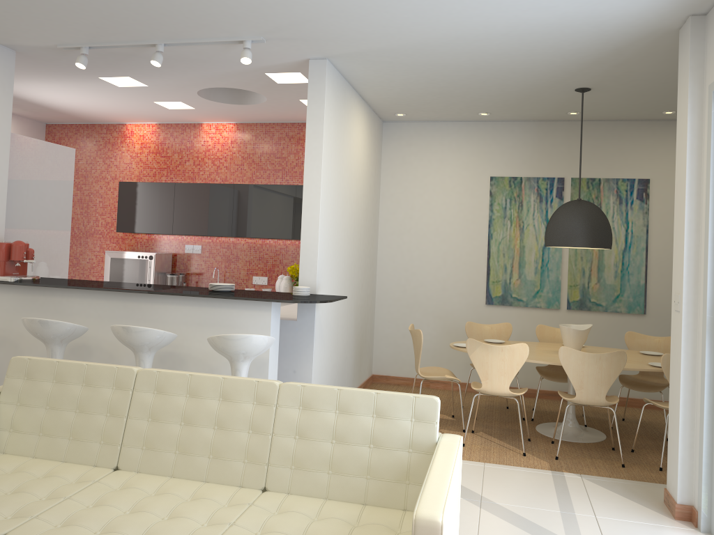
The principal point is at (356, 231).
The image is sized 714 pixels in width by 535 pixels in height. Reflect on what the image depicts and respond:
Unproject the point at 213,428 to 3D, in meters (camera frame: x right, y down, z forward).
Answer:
(-0.71, 0.97, 3.03)

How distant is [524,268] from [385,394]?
460cm

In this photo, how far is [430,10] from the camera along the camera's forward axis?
160 inches

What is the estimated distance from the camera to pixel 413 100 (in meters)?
6.51

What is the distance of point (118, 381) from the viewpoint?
3209mm

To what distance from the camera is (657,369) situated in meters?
5.07

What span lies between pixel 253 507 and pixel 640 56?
168 inches

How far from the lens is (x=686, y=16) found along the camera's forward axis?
399cm

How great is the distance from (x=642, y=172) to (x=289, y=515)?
580cm

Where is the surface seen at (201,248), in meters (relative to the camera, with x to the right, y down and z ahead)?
(-2.04, 0.23, 8.09)

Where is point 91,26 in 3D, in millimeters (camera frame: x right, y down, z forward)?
(-2011, -1550, 4679)

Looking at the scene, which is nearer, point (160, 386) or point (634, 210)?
point (160, 386)

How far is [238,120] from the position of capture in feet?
26.0

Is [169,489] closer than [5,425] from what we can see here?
Yes

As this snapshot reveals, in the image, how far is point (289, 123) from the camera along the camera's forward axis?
7.88 metres

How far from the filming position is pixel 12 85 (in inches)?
211

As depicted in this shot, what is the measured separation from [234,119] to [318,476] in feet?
19.1

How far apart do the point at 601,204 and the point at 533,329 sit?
161 centimetres

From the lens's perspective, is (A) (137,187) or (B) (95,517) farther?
(A) (137,187)

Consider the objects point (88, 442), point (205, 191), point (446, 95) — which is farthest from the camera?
point (205, 191)

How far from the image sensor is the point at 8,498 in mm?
2685

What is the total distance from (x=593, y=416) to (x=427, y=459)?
4249 mm

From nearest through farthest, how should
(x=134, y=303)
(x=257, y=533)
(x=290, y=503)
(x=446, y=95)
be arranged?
(x=257, y=533), (x=290, y=503), (x=134, y=303), (x=446, y=95)
